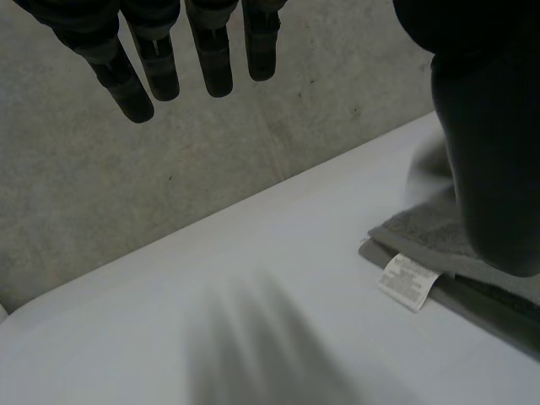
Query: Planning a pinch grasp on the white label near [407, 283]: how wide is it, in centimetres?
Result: 4.1 cm
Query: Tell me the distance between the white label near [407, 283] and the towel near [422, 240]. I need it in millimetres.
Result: 44 mm
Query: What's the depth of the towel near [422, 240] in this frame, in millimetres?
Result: 293 mm
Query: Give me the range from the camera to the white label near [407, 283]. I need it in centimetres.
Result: 27.3 cm
